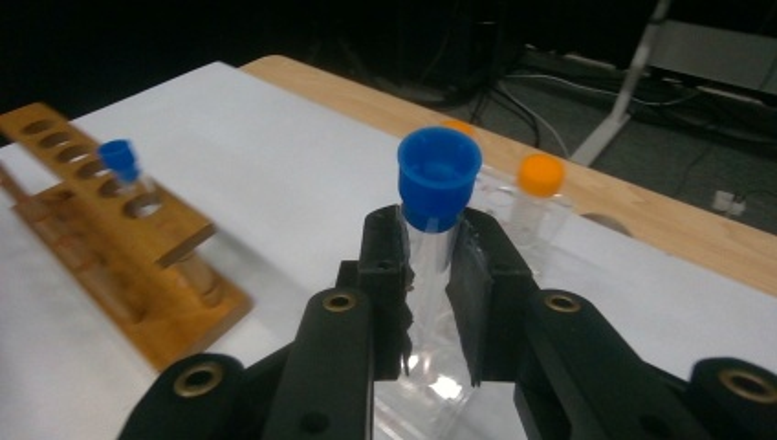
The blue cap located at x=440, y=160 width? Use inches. Roughly 0.5in.
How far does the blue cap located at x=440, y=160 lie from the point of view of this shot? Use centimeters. Roughly 6.7cm.
